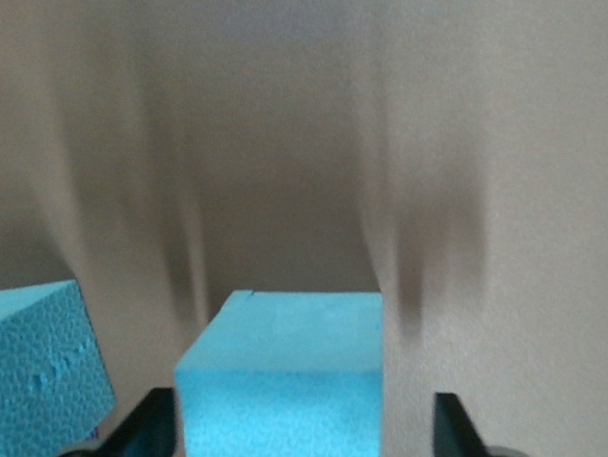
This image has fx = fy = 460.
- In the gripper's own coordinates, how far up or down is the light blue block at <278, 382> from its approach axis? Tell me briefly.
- 3.0 cm up relative to the gripper axis.
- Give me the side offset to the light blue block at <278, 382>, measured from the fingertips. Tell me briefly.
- Looks like 0.4 cm left.
